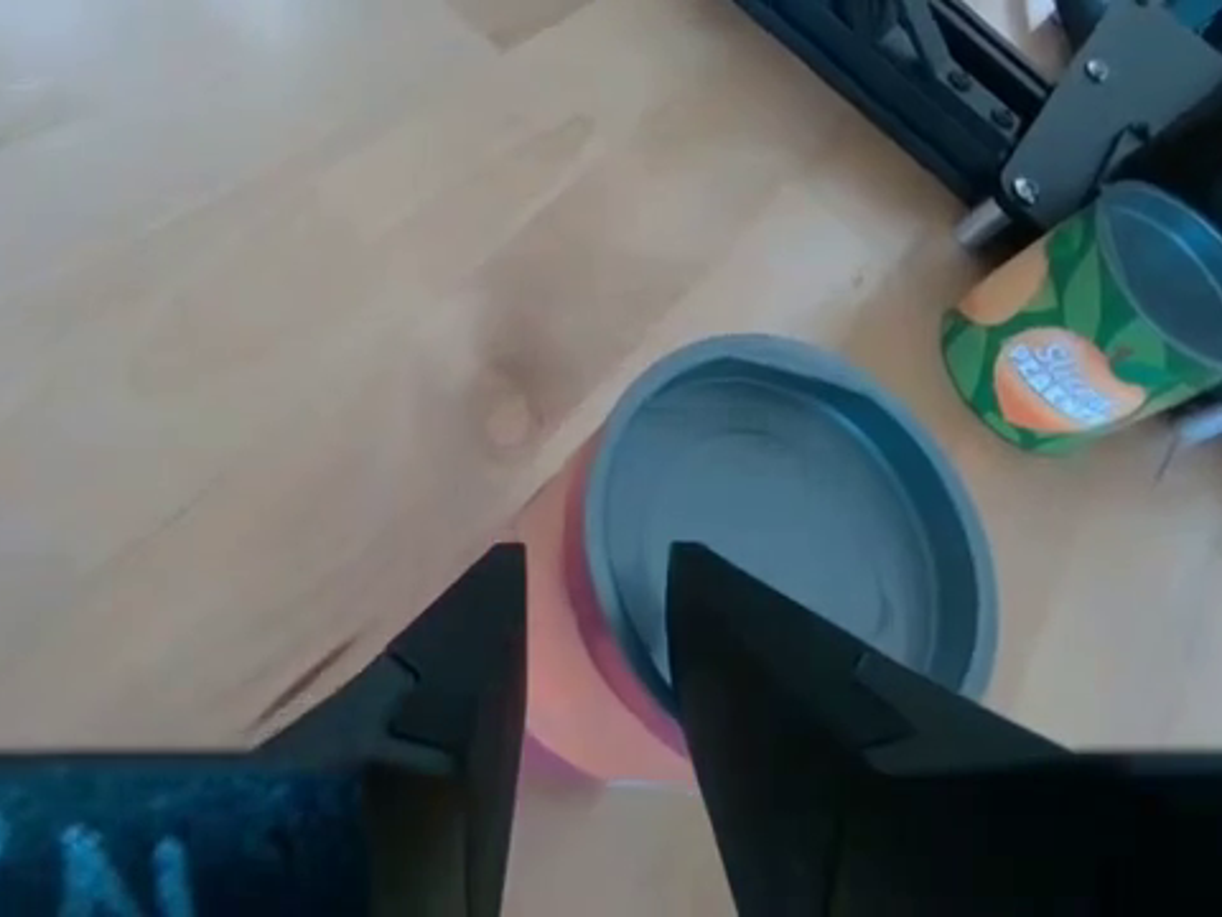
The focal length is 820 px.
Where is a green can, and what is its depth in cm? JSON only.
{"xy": [1116, 319], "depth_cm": 22.2}
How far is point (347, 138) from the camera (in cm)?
23.0
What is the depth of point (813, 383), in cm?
13.0
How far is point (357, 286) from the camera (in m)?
0.211
